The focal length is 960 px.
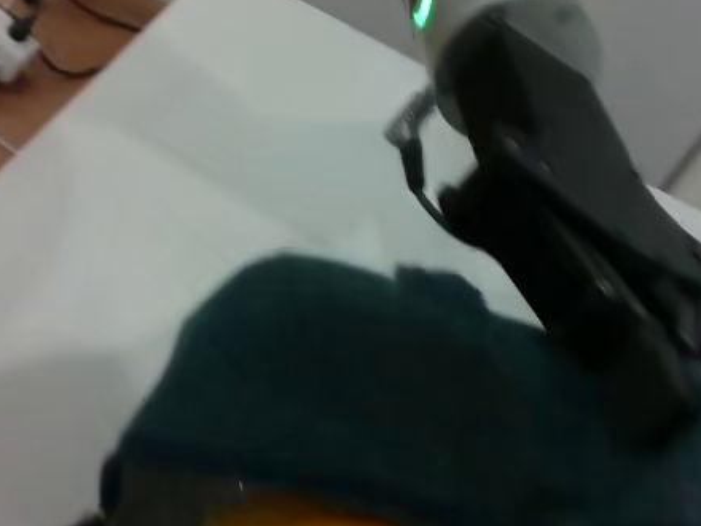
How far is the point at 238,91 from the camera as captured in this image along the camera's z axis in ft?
2.078

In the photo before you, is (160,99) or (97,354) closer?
(97,354)

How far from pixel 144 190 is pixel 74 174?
1.51 inches

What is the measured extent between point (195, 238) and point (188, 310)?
0.167ft

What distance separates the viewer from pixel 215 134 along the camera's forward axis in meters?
0.599

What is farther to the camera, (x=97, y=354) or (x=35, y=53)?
(x=35, y=53)

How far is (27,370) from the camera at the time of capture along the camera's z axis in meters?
0.450

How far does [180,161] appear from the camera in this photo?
22.57 inches

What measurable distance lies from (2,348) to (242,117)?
0.233 meters

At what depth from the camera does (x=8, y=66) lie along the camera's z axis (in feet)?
5.743

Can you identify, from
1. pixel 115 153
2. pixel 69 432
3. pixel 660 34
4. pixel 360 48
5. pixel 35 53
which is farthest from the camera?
pixel 35 53

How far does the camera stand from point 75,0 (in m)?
2.037

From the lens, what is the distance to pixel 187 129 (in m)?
0.594

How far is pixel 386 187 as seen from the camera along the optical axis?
62.7cm

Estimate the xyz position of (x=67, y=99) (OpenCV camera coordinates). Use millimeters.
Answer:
(-536, -310, 1851)

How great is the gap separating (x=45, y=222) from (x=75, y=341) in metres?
0.077

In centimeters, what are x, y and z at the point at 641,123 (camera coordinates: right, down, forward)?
(37.8, -18.1, 125.8)

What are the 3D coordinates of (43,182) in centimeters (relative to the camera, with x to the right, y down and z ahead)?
(-16.6, -4.4, 52.7)

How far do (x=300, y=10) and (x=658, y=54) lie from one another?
64.4cm

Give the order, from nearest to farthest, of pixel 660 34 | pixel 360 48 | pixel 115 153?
pixel 115 153 < pixel 360 48 < pixel 660 34

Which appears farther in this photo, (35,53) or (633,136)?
(35,53)

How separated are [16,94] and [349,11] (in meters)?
0.640

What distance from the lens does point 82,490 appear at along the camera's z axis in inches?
16.58
